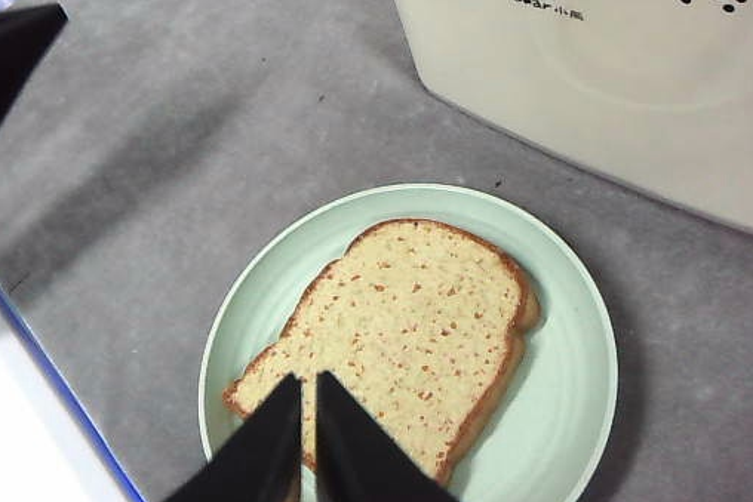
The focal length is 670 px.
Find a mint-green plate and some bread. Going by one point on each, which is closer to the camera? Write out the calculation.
Mint-green plate: at (528, 467), depth ≈ 29.1 cm
Bread: at (423, 311), depth ≈ 32.3 cm
Comparison: 29.1 < 32.3
Answer: mint-green plate
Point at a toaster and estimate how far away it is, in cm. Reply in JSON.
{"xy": [587, 15], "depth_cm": 25.4}
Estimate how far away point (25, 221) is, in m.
0.506
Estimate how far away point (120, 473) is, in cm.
38.6
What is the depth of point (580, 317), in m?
0.303
